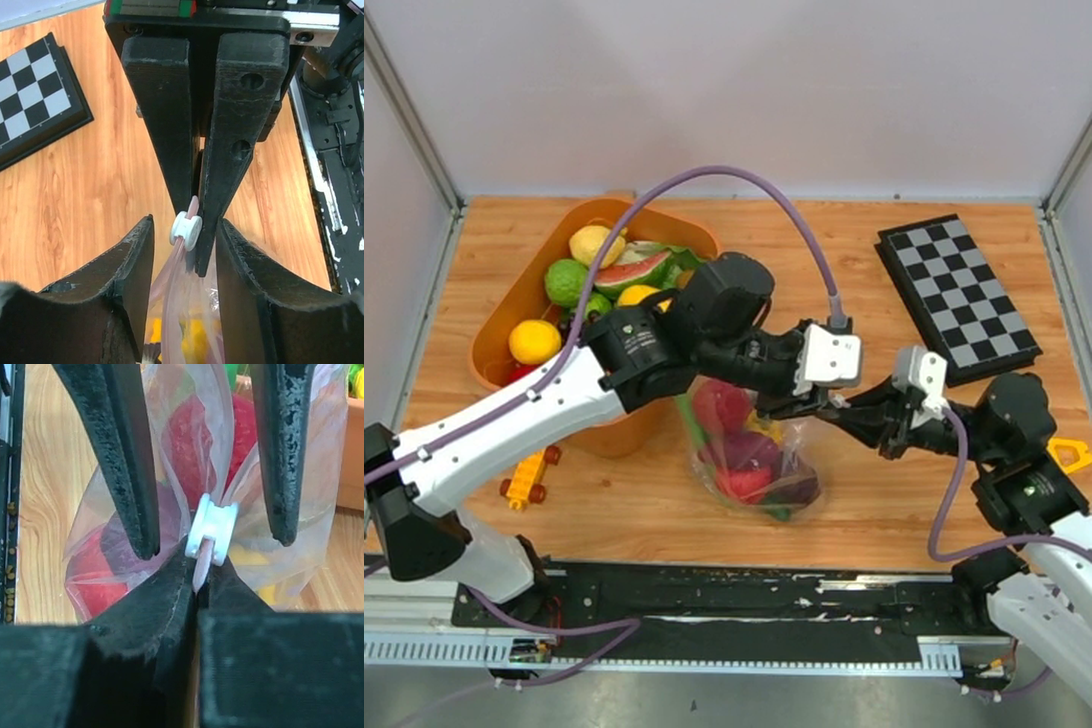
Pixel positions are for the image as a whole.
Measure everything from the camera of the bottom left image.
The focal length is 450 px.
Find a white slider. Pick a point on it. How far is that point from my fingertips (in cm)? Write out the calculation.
Where the fingertips would meet: at (202, 548), depth ≈ 14.9 cm
White slider: at (212, 526), depth ≈ 12.1 cm
Ahead = object depth − fingertip depth = 12.1 − 14.9 = -2.8 cm
Right of the fingertips ≈ 0.4 cm
Down from the fingertips ≈ -0.9 cm
Straight-line distance = √(ahead² + right² + down²) = √((-2.8)² + 0.4² + (-0.9)²) = 3.0 cm
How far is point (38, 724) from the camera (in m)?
0.030
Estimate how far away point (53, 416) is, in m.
0.547
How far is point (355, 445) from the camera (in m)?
0.401
